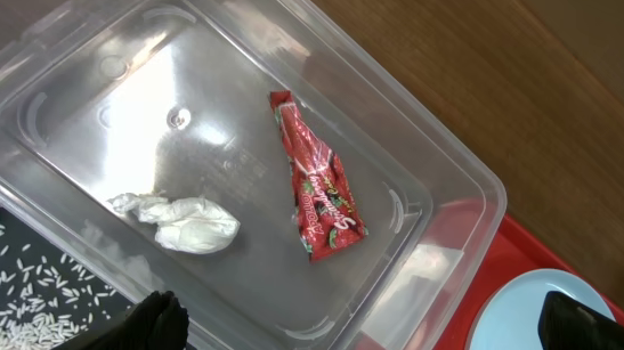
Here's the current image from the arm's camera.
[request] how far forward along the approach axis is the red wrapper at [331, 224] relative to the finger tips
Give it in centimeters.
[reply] 18.0 cm
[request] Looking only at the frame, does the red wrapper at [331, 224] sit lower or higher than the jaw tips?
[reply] higher
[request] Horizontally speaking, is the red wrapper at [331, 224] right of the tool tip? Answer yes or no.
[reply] no
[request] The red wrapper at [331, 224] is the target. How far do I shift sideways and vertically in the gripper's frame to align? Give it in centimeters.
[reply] left by 2.6 cm / down by 9.0 cm
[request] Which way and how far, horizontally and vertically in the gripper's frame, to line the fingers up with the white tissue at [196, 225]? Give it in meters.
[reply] left by 0.111 m / down by 0.063 m
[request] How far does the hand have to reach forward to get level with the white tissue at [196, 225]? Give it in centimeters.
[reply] 13.7 cm
